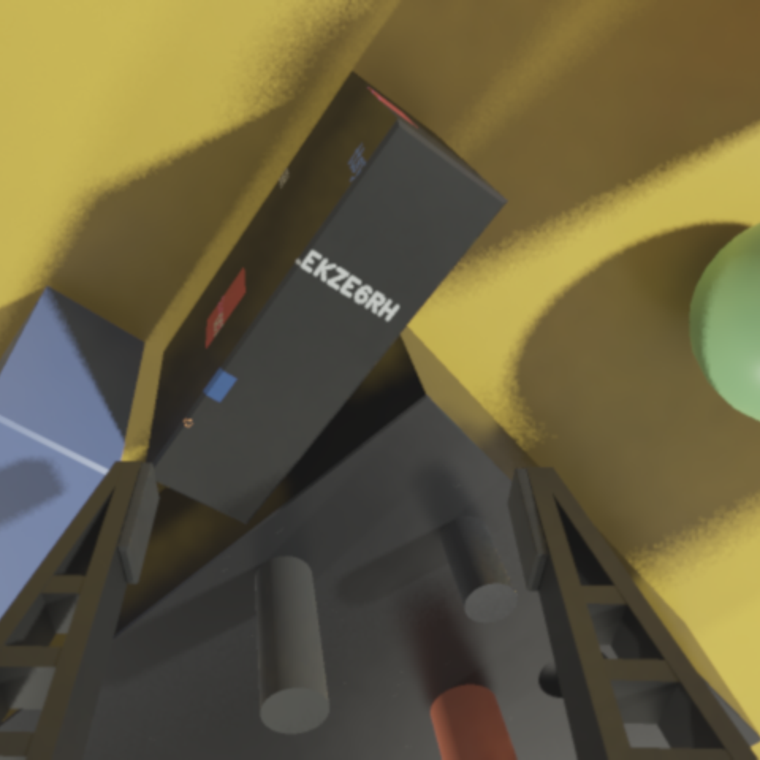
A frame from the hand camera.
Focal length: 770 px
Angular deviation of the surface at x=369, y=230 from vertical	90°
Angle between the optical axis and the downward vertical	31°
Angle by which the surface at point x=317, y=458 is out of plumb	0°
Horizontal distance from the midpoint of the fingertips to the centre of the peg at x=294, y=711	6 centimetres
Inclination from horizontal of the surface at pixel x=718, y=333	81°
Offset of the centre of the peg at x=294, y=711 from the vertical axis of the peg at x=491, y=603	5 centimetres
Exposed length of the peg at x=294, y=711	4 centimetres
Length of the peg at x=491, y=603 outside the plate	2 centimetres
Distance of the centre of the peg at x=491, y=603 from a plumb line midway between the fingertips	6 centimetres
